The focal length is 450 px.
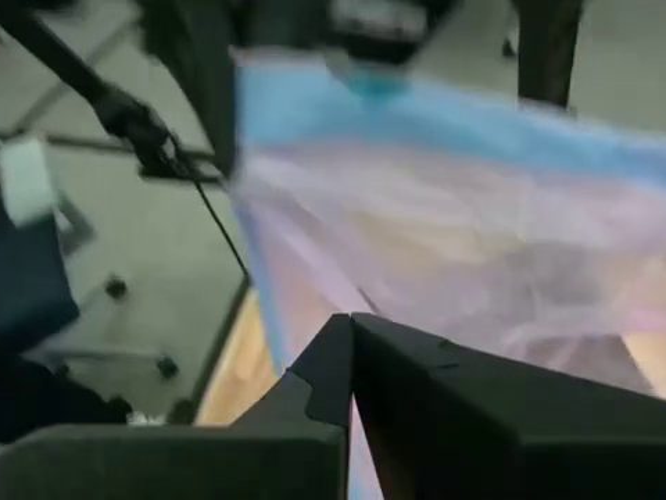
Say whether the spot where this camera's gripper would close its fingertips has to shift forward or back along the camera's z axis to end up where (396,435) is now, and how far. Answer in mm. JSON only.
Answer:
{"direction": "back", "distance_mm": 50}

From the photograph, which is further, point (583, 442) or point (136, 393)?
point (136, 393)

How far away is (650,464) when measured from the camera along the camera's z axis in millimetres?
36

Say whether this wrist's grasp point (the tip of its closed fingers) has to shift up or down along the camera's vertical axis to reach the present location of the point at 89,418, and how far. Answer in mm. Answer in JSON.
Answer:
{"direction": "down", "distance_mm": 385}

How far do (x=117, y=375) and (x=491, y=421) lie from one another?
4.905 feet

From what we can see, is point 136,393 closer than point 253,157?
No

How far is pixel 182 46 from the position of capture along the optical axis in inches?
6.40

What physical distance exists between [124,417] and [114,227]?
839 millimetres

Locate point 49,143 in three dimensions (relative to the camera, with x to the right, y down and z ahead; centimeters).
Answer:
(-140.9, -52.7, 213.0)

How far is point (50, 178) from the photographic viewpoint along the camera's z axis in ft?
2.815

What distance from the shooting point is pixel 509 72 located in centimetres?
225.7

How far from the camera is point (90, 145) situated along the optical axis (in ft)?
6.805

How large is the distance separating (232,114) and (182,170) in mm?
675

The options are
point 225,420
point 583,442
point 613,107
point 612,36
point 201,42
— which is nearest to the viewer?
point 583,442

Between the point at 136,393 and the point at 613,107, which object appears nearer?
the point at 136,393

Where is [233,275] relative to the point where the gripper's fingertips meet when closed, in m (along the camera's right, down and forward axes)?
(-0.347, 0.069, 1.415)

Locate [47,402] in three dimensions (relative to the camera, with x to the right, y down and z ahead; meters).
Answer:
(-0.601, 0.320, 0.901)

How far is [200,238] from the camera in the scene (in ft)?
5.379

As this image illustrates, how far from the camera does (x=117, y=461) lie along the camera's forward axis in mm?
35

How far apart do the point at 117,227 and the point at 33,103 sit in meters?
1.289

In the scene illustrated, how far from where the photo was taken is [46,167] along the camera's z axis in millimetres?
873

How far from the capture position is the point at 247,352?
56.8 cm

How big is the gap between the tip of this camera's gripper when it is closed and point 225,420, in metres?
0.463

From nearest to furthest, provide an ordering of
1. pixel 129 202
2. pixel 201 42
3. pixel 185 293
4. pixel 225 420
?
pixel 201 42
pixel 225 420
pixel 185 293
pixel 129 202

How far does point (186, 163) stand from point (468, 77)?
74.07 inches

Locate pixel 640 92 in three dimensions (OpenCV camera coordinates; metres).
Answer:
(1.401, -0.721, 2.128)

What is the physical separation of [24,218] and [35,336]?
0.252 meters
